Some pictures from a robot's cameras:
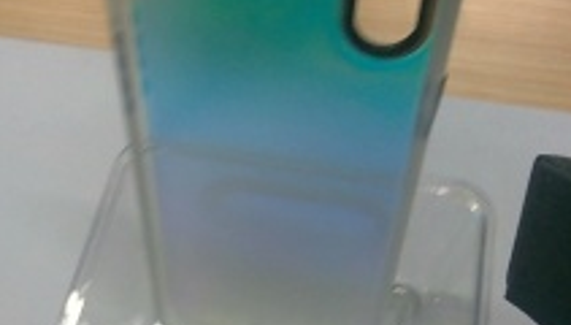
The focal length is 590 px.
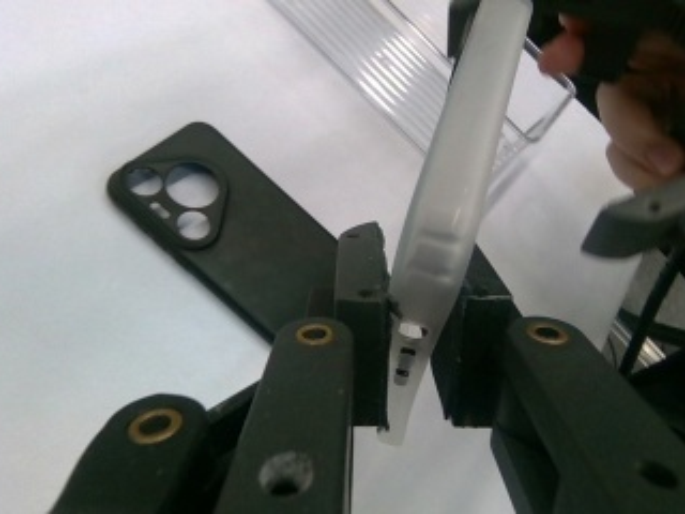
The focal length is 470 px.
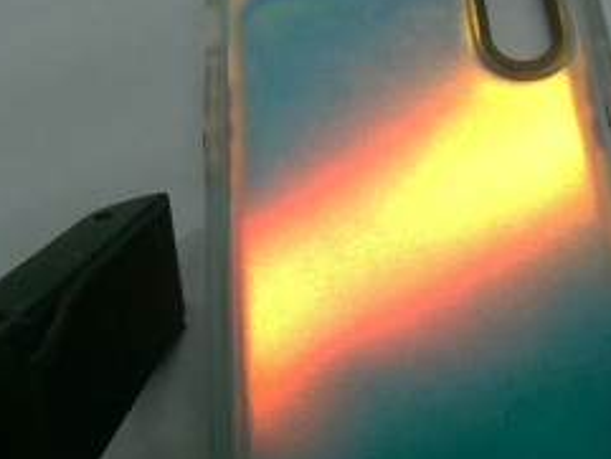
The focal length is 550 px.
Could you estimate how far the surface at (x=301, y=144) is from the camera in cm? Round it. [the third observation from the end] 16 cm
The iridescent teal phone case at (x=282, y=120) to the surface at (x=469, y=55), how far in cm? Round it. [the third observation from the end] 17 cm
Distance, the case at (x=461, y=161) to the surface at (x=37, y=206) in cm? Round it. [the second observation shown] 24 cm
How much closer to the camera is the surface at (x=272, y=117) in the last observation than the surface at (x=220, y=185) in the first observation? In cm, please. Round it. 6 cm
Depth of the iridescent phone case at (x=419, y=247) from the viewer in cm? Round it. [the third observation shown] 10 cm
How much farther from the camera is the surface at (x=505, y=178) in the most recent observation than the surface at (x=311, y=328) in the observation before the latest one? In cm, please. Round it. 2 cm
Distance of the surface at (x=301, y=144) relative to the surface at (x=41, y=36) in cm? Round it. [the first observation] 22 cm
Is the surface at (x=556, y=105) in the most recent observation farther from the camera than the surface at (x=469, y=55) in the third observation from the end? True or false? false
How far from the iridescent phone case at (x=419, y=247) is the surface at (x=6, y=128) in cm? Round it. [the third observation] 8 cm
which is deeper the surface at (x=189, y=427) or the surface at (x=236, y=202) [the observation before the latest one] the surface at (x=236, y=202)
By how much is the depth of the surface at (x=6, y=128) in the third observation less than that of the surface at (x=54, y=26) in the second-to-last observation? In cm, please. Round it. 17 cm
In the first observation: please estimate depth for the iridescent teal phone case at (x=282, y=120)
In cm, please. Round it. 15 cm
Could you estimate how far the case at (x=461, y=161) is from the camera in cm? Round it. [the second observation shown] 8 cm
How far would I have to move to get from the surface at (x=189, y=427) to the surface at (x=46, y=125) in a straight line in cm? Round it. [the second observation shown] 26 cm
